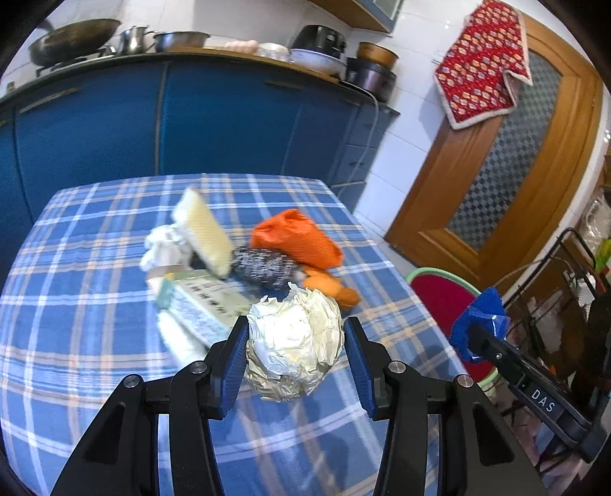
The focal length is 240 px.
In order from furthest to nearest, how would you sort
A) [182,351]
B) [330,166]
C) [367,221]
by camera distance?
[367,221] > [330,166] > [182,351]

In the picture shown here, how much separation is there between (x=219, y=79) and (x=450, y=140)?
1.101m

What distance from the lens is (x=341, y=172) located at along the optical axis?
45.19 inches

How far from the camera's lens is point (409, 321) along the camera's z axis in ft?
0.834

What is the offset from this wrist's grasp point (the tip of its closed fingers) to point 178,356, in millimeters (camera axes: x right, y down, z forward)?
(-84, 31, 8)

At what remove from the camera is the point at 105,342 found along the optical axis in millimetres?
144

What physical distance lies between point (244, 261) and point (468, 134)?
1271mm

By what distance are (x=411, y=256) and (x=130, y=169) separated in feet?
4.733

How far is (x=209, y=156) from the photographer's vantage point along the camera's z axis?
0.590 meters

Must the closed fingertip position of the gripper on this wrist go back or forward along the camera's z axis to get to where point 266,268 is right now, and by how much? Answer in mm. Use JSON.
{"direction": "forward", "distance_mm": 85}

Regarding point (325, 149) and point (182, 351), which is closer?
point (182, 351)

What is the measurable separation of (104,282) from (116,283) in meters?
0.016

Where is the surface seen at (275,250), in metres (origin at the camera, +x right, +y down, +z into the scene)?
(-0.024, -0.010, 0.231)

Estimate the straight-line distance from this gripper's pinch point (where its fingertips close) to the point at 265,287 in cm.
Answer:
10.0

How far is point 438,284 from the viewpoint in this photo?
410mm

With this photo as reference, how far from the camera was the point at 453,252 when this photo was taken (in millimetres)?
1156

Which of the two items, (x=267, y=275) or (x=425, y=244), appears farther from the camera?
(x=425, y=244)

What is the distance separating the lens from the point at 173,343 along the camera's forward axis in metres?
0.145

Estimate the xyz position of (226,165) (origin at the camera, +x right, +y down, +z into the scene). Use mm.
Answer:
(-224, -293, 654)

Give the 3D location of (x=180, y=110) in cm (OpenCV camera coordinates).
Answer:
(-29.0, -36.4, 43.2)

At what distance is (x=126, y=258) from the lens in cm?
21.4

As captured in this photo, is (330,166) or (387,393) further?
(330,166)

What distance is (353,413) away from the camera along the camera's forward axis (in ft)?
0.539

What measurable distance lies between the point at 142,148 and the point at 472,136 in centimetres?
136.1

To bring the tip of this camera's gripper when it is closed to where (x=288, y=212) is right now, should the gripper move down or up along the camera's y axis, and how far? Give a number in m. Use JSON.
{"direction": "up", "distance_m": 0.080}

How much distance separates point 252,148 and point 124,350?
0.684 m

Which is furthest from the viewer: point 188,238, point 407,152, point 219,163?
point 407,152
